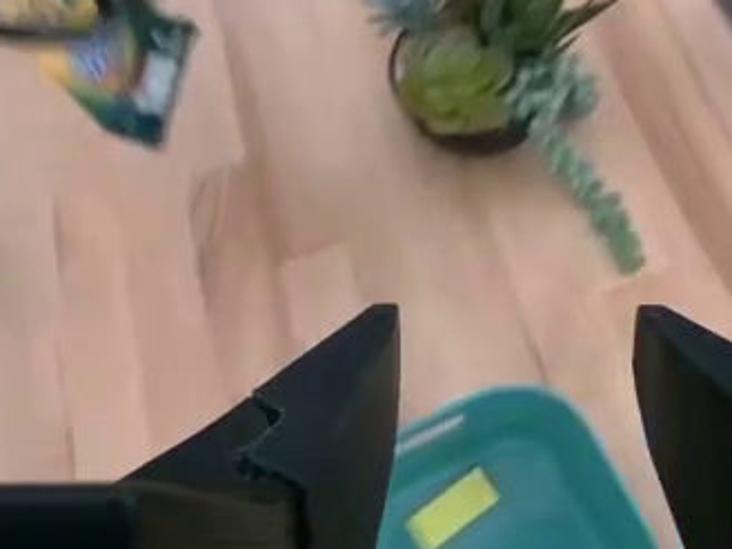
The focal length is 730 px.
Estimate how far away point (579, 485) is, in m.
0.379
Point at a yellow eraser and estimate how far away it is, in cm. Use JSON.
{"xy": [470, 494], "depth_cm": 38.1}
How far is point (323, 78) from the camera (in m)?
0.507
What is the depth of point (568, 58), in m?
0.421
